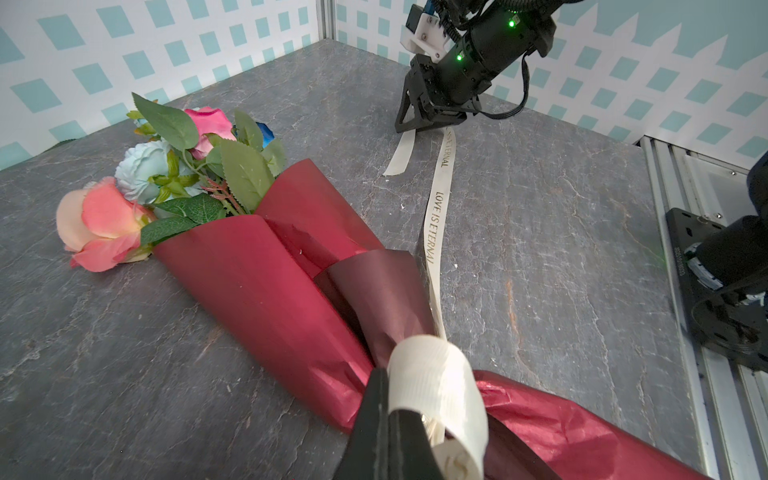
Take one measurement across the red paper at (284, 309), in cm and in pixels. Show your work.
Physical size ≈ 6.6 cm
Endpoints: (244, 346), (313, 283)
Size in pixels = √((313 − 244)² + (346 − 283)²) = 93 px
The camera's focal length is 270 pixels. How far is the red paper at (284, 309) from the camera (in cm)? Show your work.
Distance = focal length × physical size / size in pixels = 270 × 6.6 / 93 = 19.2 cm
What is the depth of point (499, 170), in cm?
39.8
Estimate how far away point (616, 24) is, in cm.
44.0
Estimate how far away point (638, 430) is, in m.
0.21
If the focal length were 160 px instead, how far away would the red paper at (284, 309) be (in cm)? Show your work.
Distance = focal length × physical size / size in pixels = 160 × 6.6 / 93 = 11.4 cm
